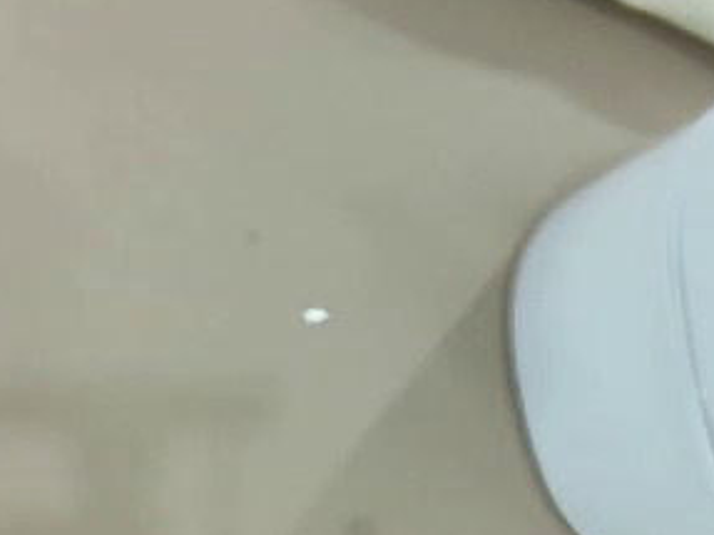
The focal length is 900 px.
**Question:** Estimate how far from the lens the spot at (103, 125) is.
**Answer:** Depth: 257 millimetres.

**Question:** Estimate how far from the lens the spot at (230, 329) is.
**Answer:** Depth: 254 millimetres.

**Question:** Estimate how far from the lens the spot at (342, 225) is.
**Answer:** Depth: 270 millimetres.

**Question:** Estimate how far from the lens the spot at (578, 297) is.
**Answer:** Depth: 236 millimetres.

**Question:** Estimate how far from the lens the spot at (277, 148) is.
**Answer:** Depth: 269 millimetres.

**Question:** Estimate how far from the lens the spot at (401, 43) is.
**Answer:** Depth: 288 millimetres.

